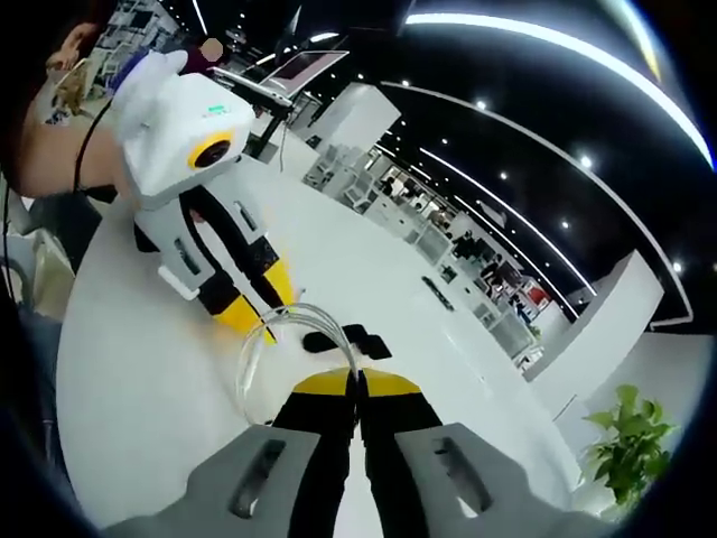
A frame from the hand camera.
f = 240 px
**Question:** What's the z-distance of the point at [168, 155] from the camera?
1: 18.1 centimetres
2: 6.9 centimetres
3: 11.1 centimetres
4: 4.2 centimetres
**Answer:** 2

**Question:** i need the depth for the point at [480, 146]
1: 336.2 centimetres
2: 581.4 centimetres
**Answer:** 1

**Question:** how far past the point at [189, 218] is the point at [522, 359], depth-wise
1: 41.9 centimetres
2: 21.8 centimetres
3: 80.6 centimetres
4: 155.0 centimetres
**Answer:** 4

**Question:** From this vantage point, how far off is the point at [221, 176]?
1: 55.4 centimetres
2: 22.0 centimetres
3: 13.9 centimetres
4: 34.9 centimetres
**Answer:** 3

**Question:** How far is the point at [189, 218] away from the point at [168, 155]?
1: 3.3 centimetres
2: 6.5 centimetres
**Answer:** 2

